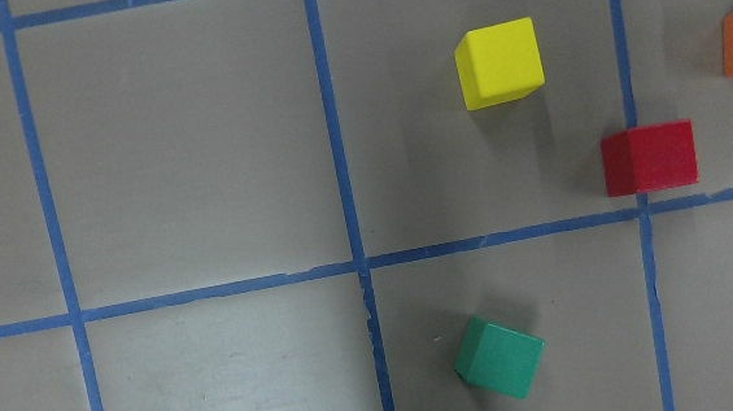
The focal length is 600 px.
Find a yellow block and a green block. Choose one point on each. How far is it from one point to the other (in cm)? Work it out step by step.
Yellow block: pixel (496, 58), depth ~ 44.3 cm
Green block: pixel (500, 357), depth ~ 46.1 cm
Difference across the image ~ 22.2 cm
Depth difference = 46.1 - 44.3 = 1.8 cm
Total distance = sqrt(difference across the image**2 + depth difference**2) = sqrt(22.2**2 + 1.8**2) = 22.3 cm
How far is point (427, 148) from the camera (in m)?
0.495
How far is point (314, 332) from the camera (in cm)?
50.7
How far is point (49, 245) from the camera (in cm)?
49.1
